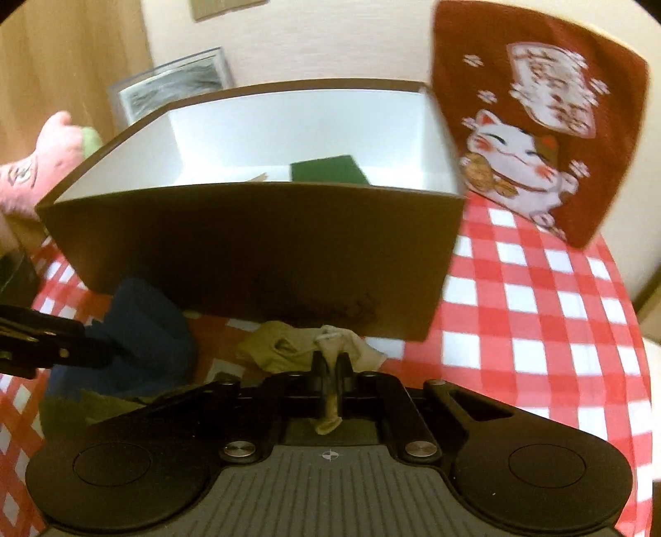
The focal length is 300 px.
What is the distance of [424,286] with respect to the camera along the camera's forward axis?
16.2cm

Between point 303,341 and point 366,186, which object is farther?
point 303,341

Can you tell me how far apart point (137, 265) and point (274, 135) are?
242 millimetres

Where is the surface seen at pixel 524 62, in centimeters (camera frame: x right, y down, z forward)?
(17.7, -20.3, 18.3)

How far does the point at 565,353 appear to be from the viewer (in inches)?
7.11

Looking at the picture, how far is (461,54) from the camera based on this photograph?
8.81 inches

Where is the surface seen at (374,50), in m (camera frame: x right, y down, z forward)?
(0.072, -0.389, 0.396)

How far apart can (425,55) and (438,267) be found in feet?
1.44

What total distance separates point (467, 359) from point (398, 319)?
0.191ft

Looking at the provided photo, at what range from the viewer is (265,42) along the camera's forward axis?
0.42m

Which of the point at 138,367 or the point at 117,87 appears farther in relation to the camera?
the point at 117,87

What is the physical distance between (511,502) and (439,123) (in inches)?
8.67

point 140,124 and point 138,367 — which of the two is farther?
point 140,124

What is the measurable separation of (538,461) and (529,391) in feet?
0.51

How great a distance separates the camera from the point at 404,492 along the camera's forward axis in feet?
0.15

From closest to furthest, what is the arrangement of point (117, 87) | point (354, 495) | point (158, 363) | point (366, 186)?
1. point (354, 495)
2. point (366, 186)
3. point (158, 363)
4. point (117, 87)

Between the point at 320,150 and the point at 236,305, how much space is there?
0.785ft

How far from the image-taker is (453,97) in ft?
0.87

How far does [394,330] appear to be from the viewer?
0.20 meters

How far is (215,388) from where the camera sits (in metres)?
0.09

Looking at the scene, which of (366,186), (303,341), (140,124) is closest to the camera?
(366,186)

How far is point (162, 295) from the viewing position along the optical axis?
0.714 feet

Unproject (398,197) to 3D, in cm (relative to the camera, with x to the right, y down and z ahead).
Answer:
(2.9, -3.7, 12.4)
